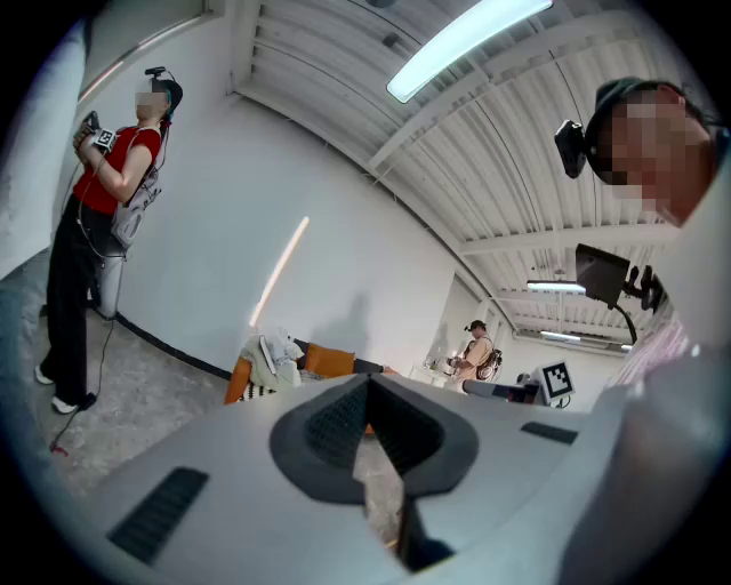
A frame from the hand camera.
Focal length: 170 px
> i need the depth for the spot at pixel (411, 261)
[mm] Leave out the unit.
2197
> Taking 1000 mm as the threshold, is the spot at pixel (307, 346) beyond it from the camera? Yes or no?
Yes.
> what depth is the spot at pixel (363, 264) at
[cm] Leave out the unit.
185.9
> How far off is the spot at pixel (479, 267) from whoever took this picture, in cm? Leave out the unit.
278.7
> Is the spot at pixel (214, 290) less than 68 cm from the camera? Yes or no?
No.
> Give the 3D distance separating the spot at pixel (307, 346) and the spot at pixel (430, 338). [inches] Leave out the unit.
70.1
